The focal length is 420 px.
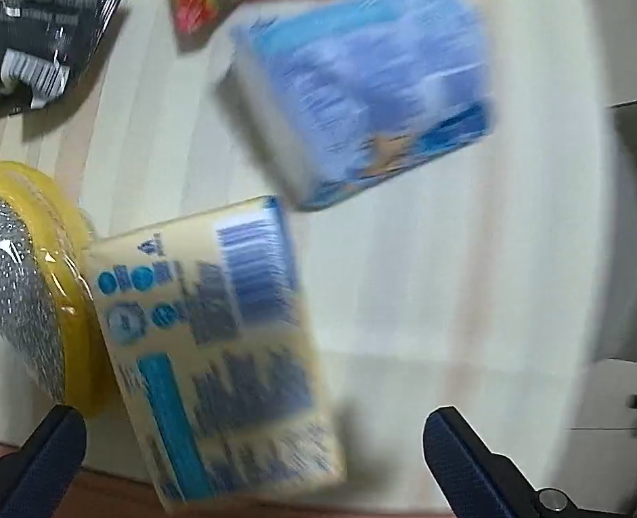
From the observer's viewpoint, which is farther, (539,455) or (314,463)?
(539,455)

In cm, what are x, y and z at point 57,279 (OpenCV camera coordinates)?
(-8.0, 0.5, 11.1)

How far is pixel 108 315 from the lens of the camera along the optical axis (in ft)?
0.34

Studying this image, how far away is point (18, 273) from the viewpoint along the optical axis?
11.0 centimetres

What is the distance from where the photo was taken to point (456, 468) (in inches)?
3.43

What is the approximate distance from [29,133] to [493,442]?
0.821ft

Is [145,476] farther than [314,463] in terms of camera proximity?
Yes

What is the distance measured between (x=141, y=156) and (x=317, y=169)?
74mm

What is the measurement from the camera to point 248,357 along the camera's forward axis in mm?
108

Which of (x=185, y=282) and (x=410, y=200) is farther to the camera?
(x=410, y=200)

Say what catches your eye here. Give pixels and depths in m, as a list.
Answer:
- yellow tissue pack (216,353): 0.106 m
- black pouch (13,49): 0.121 m
- blue pack (365,89): 0.121 m
- silver scrubber (13,265): 0.109 m

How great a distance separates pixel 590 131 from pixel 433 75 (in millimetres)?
114

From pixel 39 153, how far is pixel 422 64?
154 millimetres

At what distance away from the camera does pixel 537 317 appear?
0.17 meters

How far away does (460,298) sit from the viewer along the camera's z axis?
16.4 cm

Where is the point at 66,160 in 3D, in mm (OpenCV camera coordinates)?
(-102, -43, 147)

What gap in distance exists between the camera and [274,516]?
15.9 centimetres

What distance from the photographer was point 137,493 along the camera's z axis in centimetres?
15.1
